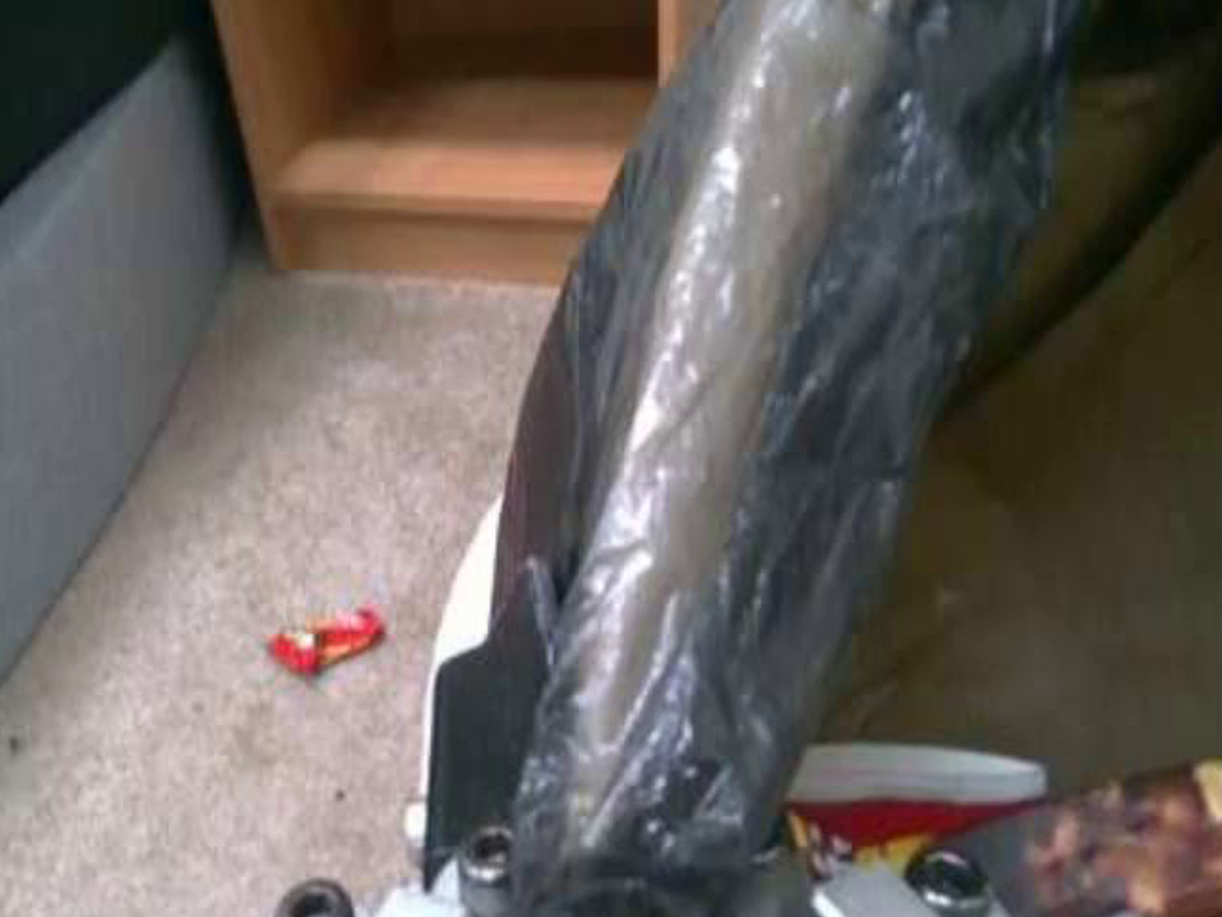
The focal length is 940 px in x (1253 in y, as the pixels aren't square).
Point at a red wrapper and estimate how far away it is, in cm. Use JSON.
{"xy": [327, 640], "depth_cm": 68.0}
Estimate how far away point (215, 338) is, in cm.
92.8
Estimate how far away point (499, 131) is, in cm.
95.8
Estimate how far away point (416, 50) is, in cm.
110.3
